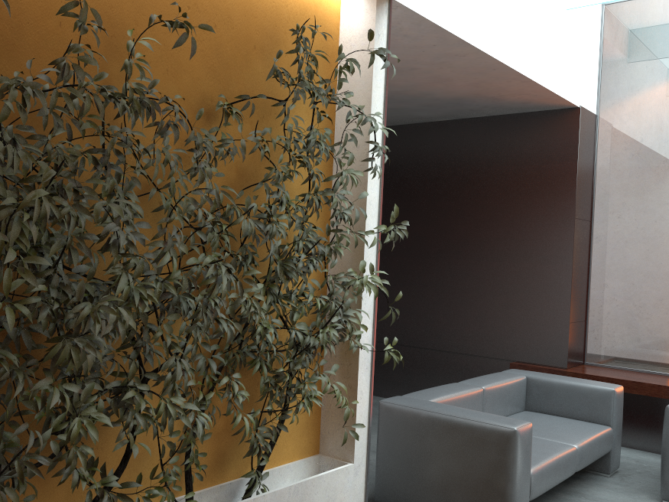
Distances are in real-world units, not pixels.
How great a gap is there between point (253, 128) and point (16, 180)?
1.37 m

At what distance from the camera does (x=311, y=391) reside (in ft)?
10.8

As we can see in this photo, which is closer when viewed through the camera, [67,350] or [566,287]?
[67,350]

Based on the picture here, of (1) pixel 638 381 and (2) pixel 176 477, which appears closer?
(2) pixel 176 477

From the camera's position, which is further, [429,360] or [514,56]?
[429,360]

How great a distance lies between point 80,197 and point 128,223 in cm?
30

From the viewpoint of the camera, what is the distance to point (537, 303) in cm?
638

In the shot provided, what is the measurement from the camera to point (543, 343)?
6331 millimetres

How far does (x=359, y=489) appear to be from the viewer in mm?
3760

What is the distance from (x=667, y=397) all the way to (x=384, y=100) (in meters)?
3.65

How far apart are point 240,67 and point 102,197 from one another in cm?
114

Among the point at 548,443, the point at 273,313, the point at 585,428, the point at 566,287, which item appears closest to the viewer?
the point at 273,313

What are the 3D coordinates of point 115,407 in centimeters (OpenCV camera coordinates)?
(-78, 56, 240)

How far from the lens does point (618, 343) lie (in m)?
6.37

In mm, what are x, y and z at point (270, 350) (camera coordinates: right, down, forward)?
(-332, 517, 3502)

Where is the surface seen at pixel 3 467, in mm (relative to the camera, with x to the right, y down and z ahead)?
(-1097, 718, 2236)

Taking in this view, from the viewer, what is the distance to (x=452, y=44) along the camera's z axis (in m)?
4.60

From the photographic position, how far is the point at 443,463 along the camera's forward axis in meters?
3.86

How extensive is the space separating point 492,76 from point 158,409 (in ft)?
13.0

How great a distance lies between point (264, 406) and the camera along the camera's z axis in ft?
10.7

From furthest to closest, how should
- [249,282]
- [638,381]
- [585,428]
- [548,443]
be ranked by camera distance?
[638,381] > [585,428] > [548,443] > [249,282]

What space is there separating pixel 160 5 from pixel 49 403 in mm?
1747

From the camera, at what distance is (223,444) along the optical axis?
329 cm
